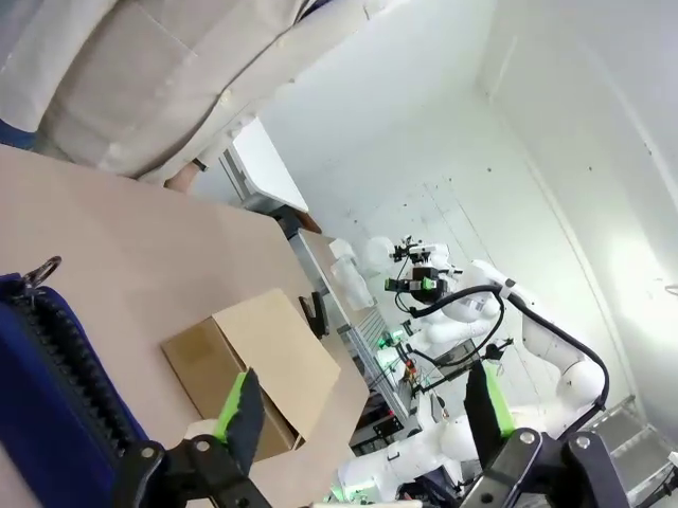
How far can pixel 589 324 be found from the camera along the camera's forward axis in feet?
9.79

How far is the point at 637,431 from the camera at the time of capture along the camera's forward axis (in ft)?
7.74

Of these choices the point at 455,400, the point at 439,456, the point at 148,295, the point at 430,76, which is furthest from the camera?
the point at 455,400

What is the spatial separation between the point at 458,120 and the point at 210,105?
3.05 metres

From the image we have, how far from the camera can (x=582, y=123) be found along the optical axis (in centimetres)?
200.6

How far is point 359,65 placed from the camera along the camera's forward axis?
2.15 meters

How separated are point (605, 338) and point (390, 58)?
305.6cm

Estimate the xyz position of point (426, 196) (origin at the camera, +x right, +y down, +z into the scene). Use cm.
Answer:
(75.0, -54.7, 322.7)

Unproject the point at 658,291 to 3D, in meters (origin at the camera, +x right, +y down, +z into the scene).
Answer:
(2.216, 0.222, 2.002)

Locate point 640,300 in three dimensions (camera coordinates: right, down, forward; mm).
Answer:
(2304, 309, 2288)

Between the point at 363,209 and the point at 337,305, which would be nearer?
the point at 337,305

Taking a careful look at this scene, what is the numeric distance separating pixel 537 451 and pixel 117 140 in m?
0.61

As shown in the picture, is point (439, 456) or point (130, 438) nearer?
point (130, 438)

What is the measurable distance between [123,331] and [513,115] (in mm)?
3235

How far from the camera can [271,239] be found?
1.01 meters

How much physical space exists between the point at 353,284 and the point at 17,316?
192.4cm

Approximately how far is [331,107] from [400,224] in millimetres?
1225

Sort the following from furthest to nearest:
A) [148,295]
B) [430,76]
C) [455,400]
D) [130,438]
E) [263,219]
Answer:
1. [455,400]
2. [430,76]
3. [263,219]
4. [148,295]
5. [130,438]

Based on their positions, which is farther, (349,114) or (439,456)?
(349,114)

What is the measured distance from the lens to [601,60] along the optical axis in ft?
4.88

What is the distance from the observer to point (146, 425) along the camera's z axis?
337mm

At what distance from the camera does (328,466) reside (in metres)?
0.62

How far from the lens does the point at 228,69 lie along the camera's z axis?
1.642 feet
